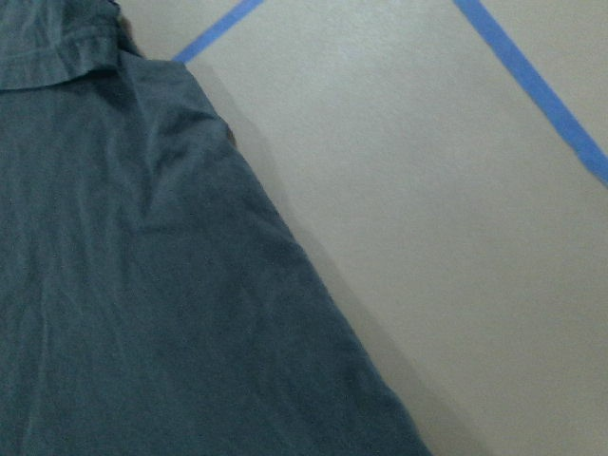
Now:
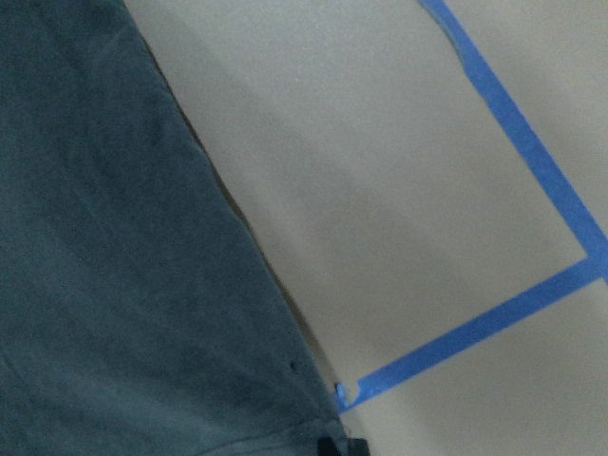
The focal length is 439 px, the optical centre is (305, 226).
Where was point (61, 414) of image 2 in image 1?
out of view
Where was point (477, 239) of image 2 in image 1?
out of view
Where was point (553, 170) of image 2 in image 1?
out of view
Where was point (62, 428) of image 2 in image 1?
out of view
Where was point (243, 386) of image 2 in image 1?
out of view
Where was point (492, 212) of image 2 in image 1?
out of view
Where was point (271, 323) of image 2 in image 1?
out of view
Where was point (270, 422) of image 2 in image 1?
out of view
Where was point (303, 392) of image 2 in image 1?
out of view
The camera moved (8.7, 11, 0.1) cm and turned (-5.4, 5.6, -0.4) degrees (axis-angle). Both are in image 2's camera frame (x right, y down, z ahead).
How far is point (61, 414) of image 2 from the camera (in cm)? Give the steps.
Same point in image 1: out of view, so can't triangulate
Estimated depth ≈ 21.2 cm
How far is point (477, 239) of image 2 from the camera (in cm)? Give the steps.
Same point in image 1: out of view, so can't triangulate
Estimated depth ≈ 19.1 cm
